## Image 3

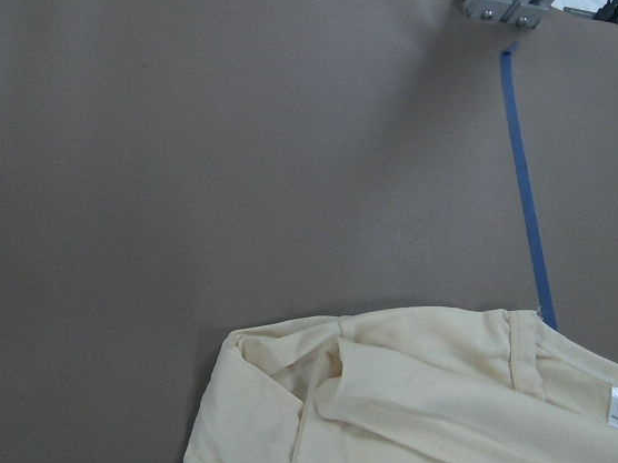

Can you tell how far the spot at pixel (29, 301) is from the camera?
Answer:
~10.9 in.
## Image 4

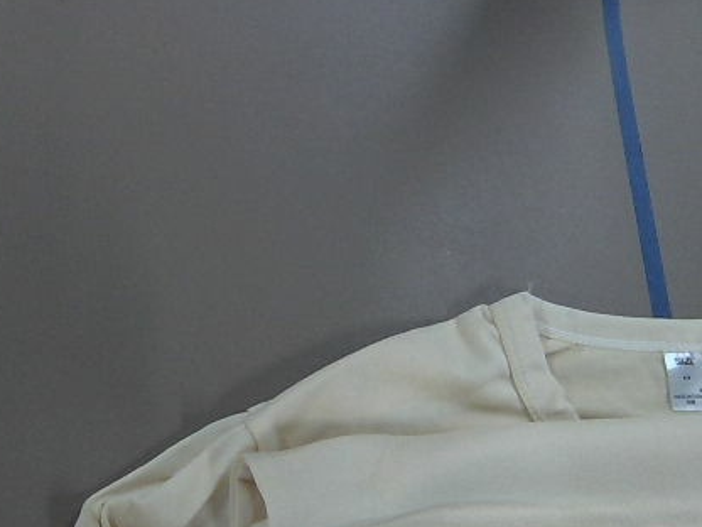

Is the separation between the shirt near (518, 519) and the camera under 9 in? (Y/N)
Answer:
N.
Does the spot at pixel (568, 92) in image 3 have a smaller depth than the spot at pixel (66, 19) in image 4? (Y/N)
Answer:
N.
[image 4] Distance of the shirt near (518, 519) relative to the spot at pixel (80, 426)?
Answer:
~6.7 in.
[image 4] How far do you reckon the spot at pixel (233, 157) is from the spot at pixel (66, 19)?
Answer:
~3.8 in.
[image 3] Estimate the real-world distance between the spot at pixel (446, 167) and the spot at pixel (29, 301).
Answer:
~11.1 in.
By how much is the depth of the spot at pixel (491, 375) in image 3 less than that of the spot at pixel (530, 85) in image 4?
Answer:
2.7 in.
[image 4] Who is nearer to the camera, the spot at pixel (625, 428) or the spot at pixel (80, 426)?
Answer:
The spot at pixel (80, 426).
